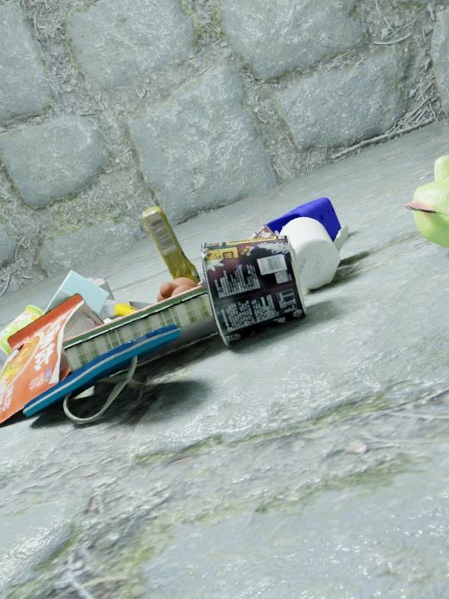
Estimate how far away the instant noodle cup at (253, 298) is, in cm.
96.5
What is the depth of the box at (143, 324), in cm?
101.9
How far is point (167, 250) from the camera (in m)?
1.40
